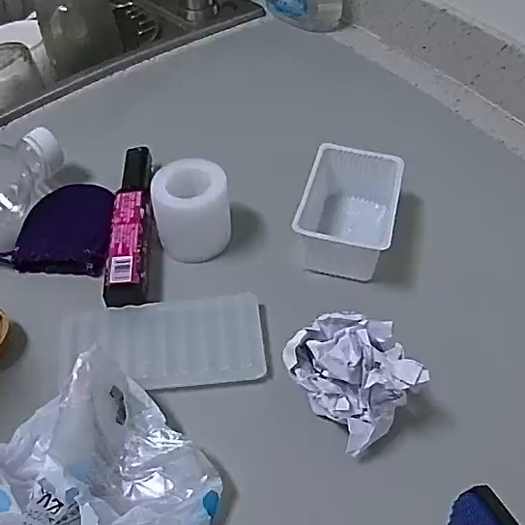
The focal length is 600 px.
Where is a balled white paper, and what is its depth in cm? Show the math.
Position in the image: (352, 368)
Endpoints: (312, 321), (395, 417)
Apparent size = √((395 − 312)² + (417 − 321)²) = 127 px
Physical size ≈ 5.8 cm
Depth = focal length × physical size ÷ apparent size = 600 × 5.8 ÷ 127 = 27.4 cm
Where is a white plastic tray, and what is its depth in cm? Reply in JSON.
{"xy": [347, 209], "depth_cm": 36.3}
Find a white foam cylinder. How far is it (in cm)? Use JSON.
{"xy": [192, 209], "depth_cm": 31.8}
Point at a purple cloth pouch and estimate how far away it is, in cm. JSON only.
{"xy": [59, 237], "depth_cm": 36.0}
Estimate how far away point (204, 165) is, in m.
0.335
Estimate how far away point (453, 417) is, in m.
0.276
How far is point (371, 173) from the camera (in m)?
0.350
